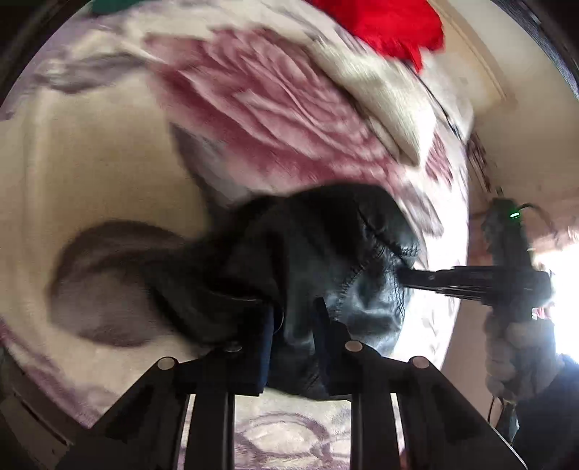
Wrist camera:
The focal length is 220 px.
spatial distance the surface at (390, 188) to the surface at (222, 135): 31 centimeters
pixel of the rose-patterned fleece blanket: (108, 152)
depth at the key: Not visible
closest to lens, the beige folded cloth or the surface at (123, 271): The surface at (123, 271)
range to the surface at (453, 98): 75 centimeters
